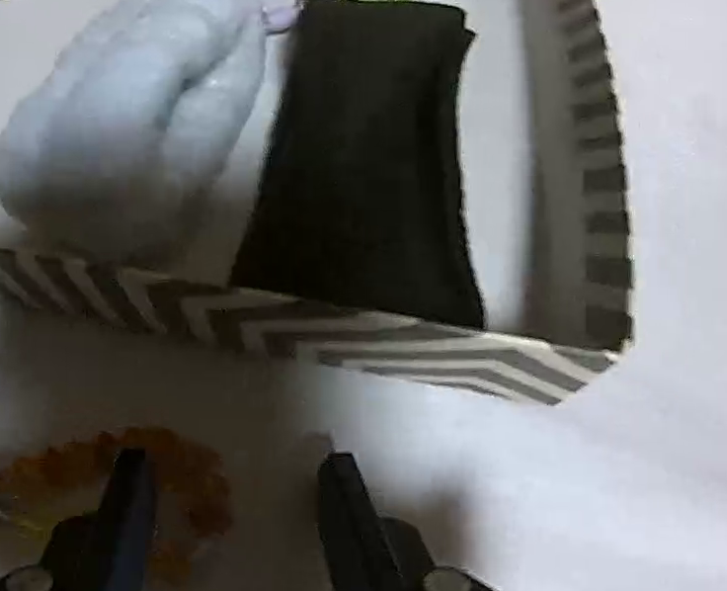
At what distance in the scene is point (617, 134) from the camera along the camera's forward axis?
130 millimetres

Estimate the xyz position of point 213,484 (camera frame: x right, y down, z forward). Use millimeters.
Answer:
(-32, 41, 124)

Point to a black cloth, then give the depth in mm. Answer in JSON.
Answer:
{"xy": [364, 161], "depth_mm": 125}

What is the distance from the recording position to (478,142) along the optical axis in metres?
0.17

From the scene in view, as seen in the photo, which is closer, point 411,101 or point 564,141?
point 411,101

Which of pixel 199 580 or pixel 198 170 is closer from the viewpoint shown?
pixel 199 580

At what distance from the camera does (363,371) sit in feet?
0.45

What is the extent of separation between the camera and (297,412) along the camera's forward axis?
0.13 metres

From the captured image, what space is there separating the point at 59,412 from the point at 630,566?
0.14 metres

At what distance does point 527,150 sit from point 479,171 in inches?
0.73

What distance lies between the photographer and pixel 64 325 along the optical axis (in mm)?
134

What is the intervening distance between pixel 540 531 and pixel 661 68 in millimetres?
177

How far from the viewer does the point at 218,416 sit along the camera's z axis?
131 mm

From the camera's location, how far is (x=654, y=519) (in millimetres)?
133

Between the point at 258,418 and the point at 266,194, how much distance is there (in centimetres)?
5.0

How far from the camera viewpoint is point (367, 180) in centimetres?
12.4

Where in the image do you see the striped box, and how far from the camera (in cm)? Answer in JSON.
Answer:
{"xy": [355, 346], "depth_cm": 11.9}

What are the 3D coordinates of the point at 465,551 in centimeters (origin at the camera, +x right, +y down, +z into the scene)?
(2.5, 5.6, 12.5)

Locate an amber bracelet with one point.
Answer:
(197, 479)
